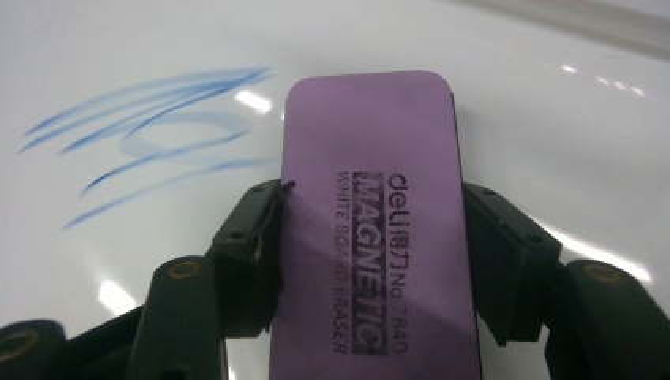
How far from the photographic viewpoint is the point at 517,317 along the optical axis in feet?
0.230

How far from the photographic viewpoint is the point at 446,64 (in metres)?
0.137

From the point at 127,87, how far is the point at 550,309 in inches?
6.76

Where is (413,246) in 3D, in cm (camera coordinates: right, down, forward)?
(1.9, 1.3, 8.2)

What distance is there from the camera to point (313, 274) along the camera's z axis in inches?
3.27

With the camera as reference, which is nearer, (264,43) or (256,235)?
(256,235)

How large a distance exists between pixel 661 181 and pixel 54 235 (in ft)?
0.724

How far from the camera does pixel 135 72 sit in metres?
0.152

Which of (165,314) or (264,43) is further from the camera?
(264,43)

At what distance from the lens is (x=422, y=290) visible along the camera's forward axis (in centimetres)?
7.9

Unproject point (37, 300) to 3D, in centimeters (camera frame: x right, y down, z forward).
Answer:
(-11.0, 4.1, 12.6)

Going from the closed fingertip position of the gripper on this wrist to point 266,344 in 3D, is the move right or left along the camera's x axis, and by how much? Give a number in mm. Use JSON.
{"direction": "left", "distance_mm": 30}

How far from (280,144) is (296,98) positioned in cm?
4.0

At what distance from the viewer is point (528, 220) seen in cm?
7.4

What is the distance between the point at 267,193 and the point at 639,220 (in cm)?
12.0

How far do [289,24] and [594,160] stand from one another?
13.1 cm

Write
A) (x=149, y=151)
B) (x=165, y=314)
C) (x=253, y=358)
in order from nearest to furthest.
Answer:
(x=165, y=314), (x=253, y=358), (x=149, y=151)

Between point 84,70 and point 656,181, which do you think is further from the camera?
point 84,70

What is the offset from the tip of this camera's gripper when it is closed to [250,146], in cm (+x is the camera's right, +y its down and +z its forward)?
(-4.2, -2.3, 2.2)

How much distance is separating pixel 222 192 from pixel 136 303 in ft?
0.161

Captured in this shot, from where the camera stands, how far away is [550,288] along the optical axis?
67 mm

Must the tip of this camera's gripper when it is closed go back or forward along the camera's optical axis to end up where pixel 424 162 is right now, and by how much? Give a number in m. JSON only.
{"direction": "back", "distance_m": 0.026}

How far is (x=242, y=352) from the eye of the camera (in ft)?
0.362

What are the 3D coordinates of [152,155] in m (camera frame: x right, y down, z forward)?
(-0.074, -0.014, 0.138)

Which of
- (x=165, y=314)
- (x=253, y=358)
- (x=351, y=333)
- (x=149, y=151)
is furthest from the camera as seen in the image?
(x=149, y=151)

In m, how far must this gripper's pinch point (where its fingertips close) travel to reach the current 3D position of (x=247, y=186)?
0.046

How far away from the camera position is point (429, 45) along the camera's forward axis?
0.460 ft
